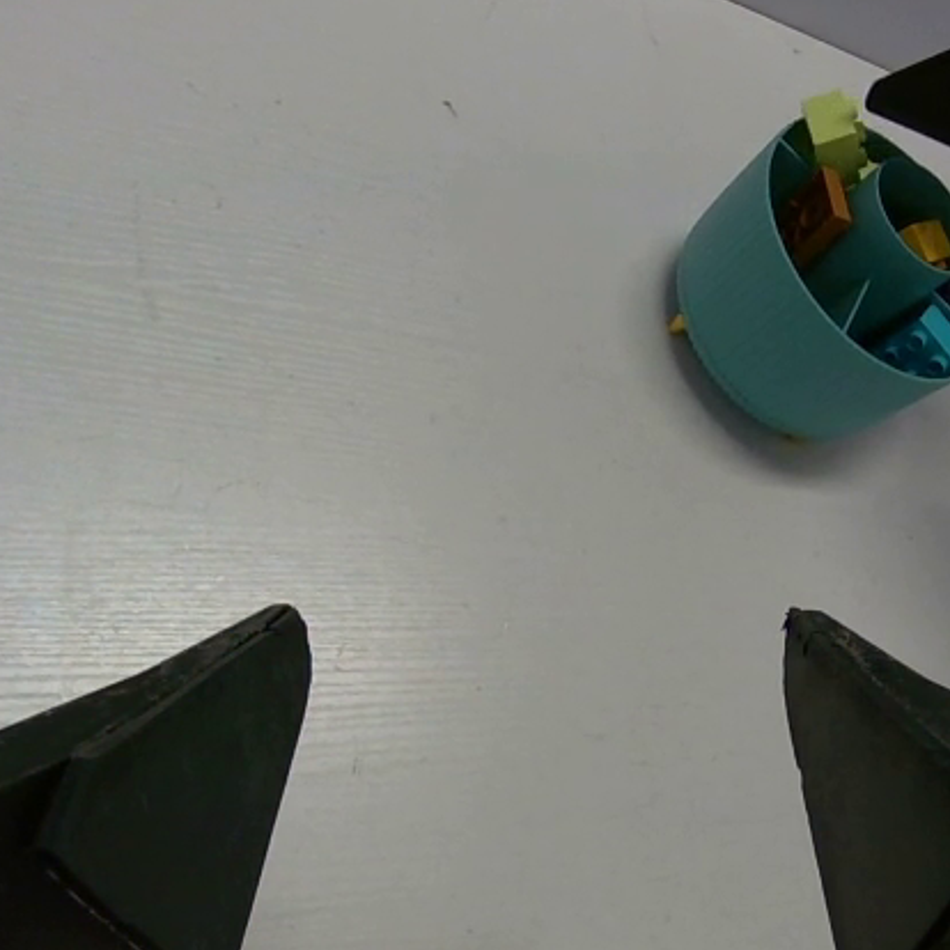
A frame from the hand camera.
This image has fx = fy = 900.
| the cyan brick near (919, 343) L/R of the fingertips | right |
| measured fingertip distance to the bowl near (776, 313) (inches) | 12 |
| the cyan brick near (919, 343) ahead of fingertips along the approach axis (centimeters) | 27 |
